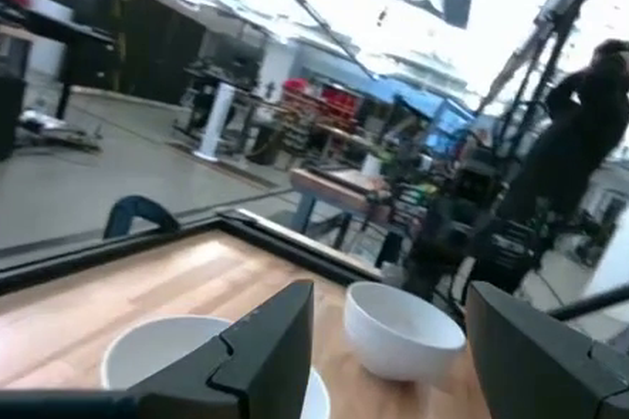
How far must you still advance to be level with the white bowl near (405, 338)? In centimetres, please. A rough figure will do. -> 31
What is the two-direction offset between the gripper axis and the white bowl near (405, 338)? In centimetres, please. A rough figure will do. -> right 4; down 22
